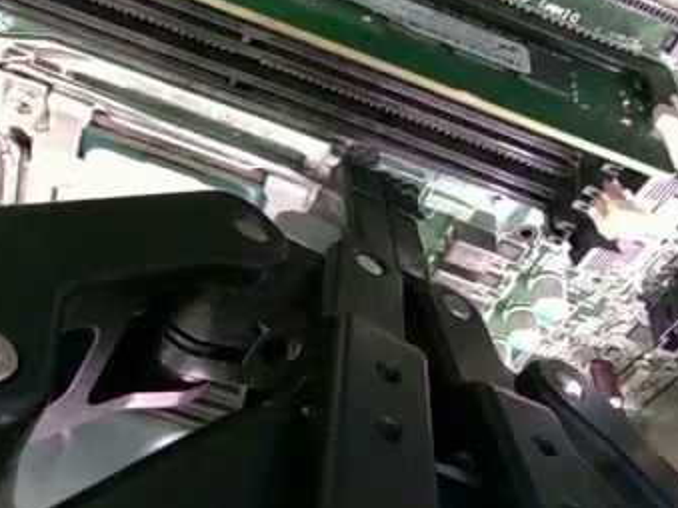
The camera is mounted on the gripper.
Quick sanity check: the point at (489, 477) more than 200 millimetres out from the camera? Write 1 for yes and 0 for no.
0
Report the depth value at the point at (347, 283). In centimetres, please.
12 centimetres
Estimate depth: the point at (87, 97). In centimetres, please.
16 centimetres
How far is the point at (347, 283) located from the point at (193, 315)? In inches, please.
1 inch
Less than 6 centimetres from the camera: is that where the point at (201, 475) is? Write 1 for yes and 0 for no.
0
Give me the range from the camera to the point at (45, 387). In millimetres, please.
72 millimetres
